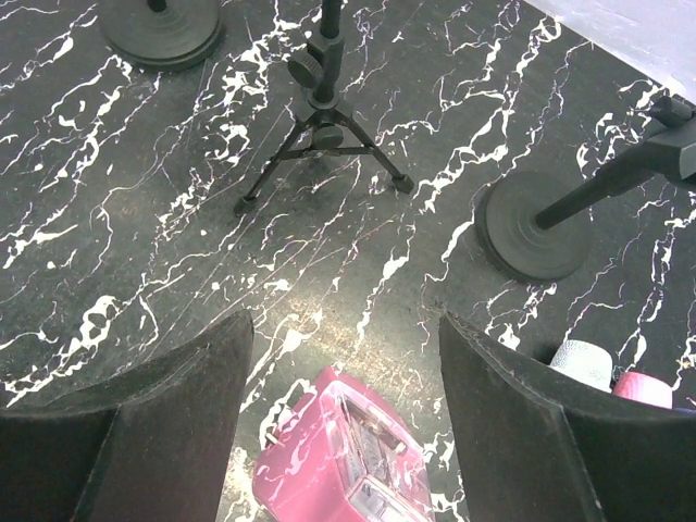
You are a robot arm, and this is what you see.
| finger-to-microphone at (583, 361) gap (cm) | 27.6 |
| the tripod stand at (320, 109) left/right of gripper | left |
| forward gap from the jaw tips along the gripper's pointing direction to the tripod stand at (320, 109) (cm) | 20.0 |
